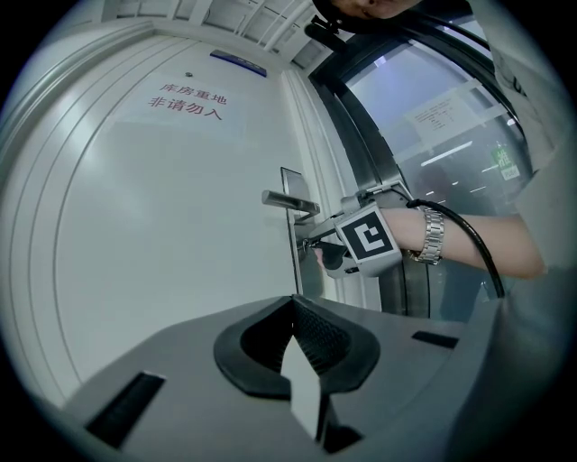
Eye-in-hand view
Which one is deeper in the image, the point at [267, 267] or the point at [378, 214]?
The point at [267, 267]
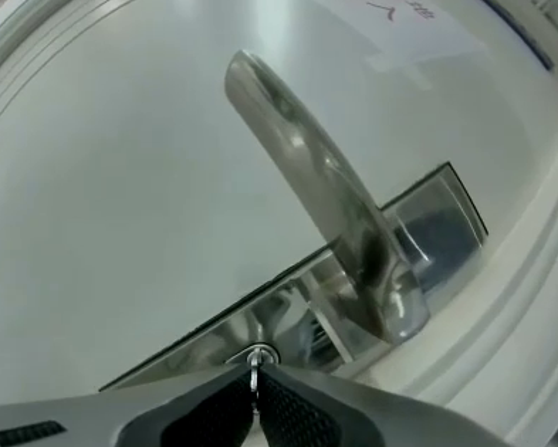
Which one is deeper in the image, the point at [411, 362] or the point at [158, 105]?
The point at [158, 105]
